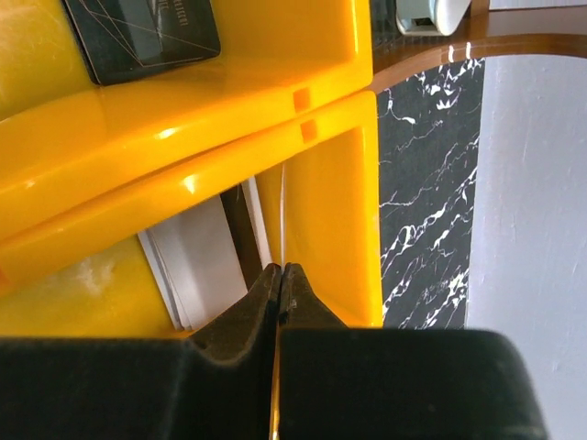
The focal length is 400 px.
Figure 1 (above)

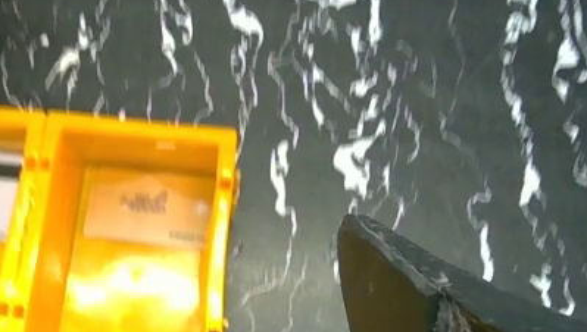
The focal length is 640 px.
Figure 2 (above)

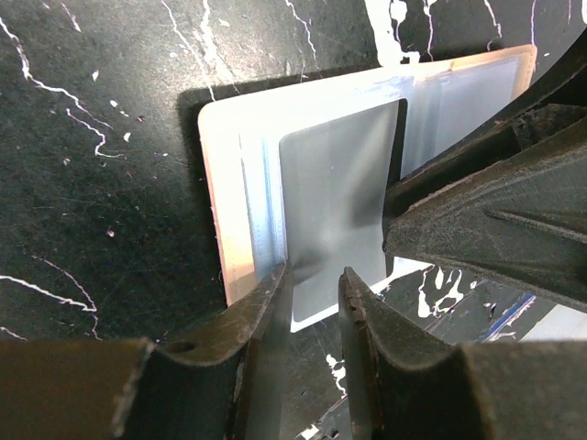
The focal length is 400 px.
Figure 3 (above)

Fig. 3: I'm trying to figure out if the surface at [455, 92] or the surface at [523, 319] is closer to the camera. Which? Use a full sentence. Of the surface at [455, 92] and the surface at [523, 319], the lower depth value goes to the surface at [455, 92].
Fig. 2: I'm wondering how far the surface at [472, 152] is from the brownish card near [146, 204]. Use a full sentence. From the brownish card near [146, 204] to the surface at [472, 152] it is 0.238 m.
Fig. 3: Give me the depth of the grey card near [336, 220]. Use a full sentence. The grey card near [336, 220] is at a depth of 0.154 m.
